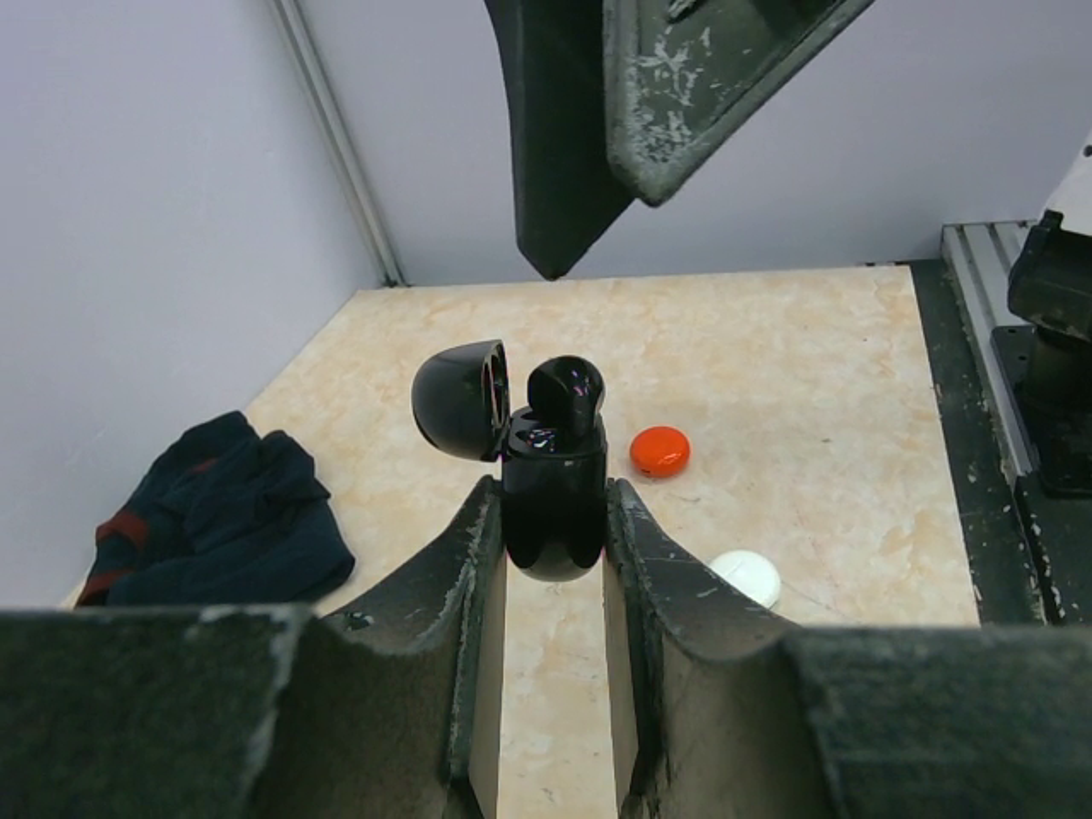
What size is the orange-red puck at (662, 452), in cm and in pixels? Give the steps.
True span ≈ 4.8 cm
Edge pixels: (630, 452), (690, 452)
Apparent span = 690 − 630 = 60 px
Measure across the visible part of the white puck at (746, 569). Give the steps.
True span ≈ 4.3 cm
Edge pixels: (724, 553), (779, 594)
Apparent span = √((779 − 724)² + (594 − 553)²) = 69 px
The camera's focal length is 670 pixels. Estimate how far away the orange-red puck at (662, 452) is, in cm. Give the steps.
Distance from the camera = focal length × true span ÷ apparent span = 670 × 4.8 ÷ 60 = 53.6 cm
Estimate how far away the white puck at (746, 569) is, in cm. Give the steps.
Distance from the camera = focal length × true span ÷ apparent span = 670 × 4.3 ÷ 69 = 41.8 cm
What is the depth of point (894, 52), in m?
0.65
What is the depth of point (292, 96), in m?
0.81
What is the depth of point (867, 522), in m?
0.46
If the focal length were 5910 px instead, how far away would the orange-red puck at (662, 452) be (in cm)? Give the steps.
Distance from the camera = focal length × true span ÷ apparent span = 5910 × 4.8 ÷ 60 = 472.8 cm
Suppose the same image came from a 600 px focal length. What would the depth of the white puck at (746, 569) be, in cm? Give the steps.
Distance from the camera = focal length × true span ÷ apparent span = 600 × 4.3 ÷ 69 = 37.4 cm
